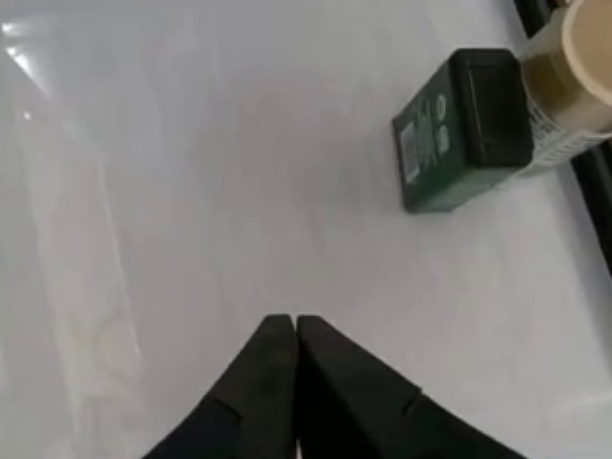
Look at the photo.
As the crow flies, the tan-topped jar at (x=603, y=59) to the black box at (x=458, y=130) is 6.2 centimetres.
Pixel (x=397, y=24) sits 38.8 centimetres from the camera.
Comparing how far the tan-topped jar at (x=603, y=59) and pixel (x=117, y=84) are from the camera, the nearer is the tan-topped jar at (x=603, y=59).
The camera's distance to pixel (x=103, y=275) comes out to 31.5 centimetres.
From where the picture was taken, the black box at (x=458, y=130) is about 29.1 centimetres away.
In this photo, of pixel (x=10, y=378) and pixel (x=459, y=320), the more distant one is pixel (x=459, y=320).
Along the camera's viewing axis, pixel (x=277, y=256) is 33.9 centimetres out.
The range from the camera to pixel (x=316, y=241) is 34.5 centimetres.
